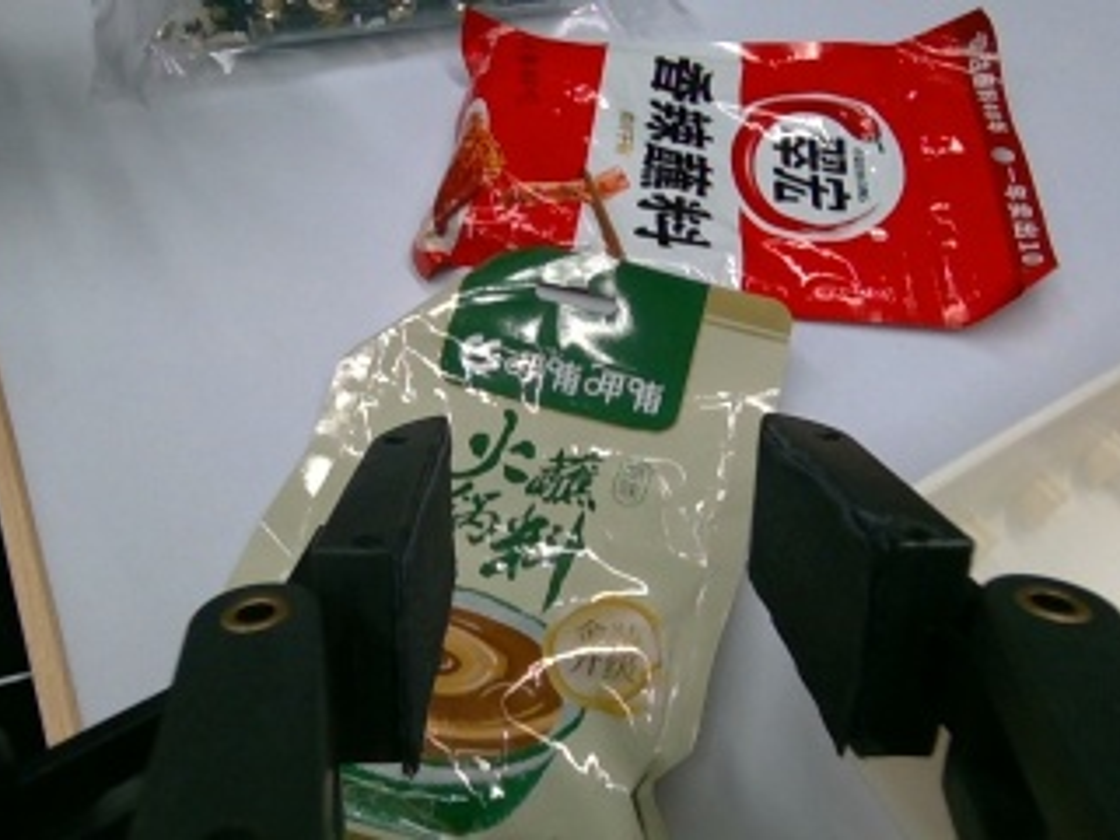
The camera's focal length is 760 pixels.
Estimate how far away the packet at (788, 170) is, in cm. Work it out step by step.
Physical size ≈ 20.8 cm
Edge pixels: (445, 173), (1026, 169)
Apparent size = √((1026 - 445)² + (173 - 169)²) = 581 px
Depth = focal length × physical size / apparent size = 760 × 20.8 / 581 = 27.2 cm
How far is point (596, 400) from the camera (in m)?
0.224
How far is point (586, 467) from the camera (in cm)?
21.2
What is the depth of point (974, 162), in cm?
27.7
